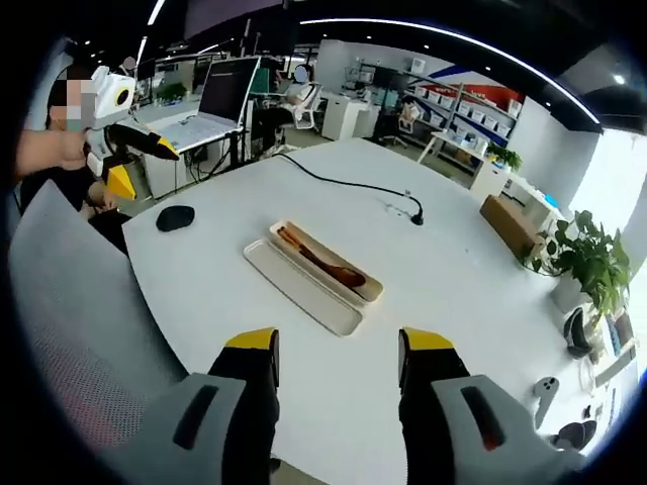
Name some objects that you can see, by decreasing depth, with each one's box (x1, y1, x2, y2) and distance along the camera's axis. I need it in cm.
- white office chair: [393, 117, 413, 148]; 392.9 cm
- metal storage shelf: [360, 63, 518, 142]; 358.5 cm
- white cabinet: [321, 95, 367, 140]; 312.7 cm
- white office chair: [282, 83, 322, 129]; 226.4 cm
- green potted plant: [487, 142, 523, 172]; 220.4 cm
- white cabinet: [470, 162, 509, 204]; 212.9 cm
- cardboard box: [480, 195, 538, 258]; 62.1 cm
- laptop: [159, 58, 260, 153]; 56.9 cm
- black computer mouse: [156, 205, 195, 232]; 37.1 cm
- brown wooden spoon: [277, 226, 366, 288]; 35.7 cm

